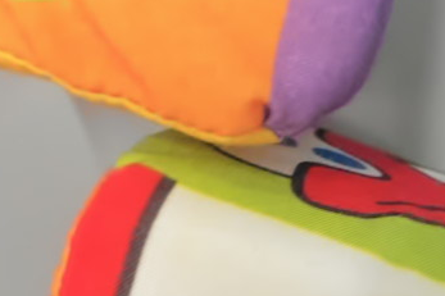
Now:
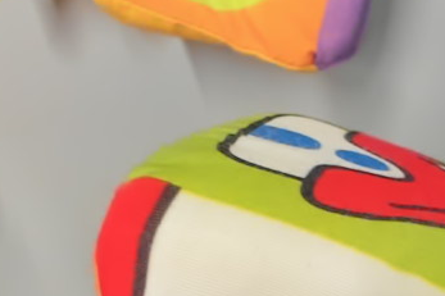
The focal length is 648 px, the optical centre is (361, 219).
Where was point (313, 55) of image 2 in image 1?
[264, 109]
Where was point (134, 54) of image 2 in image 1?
out of view
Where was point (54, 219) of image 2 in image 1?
out of view
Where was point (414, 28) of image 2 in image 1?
out of view
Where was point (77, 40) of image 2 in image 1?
out of view
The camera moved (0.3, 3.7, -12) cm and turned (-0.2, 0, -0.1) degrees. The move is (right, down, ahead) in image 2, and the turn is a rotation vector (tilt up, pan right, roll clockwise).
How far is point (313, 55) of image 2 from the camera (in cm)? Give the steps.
Match in image 1: (264, 109)
Lens distortion: small
With the camera's turn undone = (264, 109) rotated by (0.2, 0, 0.1) degrees = (264, 107)
Shift in y = 107 - 55 = 52 px
Pixels from centre = 107 - 219 = -112 px
Depth = (focal length * move down - pixels from centre * move ahead) / shift = (648 * 3.7 - (-112) * (-12)) / 52 = (2397.6 - 1344) / 52 = 1053.6 / 52 = 20.3 cm
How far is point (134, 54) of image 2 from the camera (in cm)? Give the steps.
Match in image 1: out of view, so can't triangulate
Estimated depth ≈ 27.3 cm
